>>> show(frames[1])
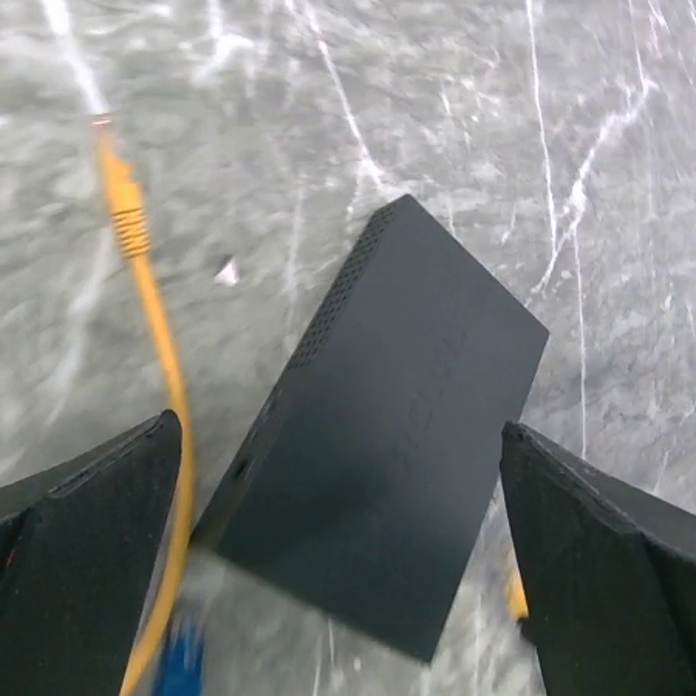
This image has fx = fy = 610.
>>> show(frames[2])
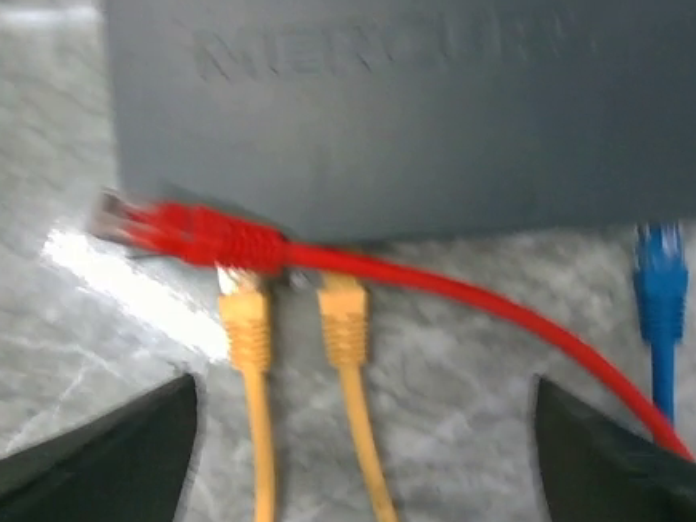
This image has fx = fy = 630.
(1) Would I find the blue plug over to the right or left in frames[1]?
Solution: Left.
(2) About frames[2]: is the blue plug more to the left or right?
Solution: Right.
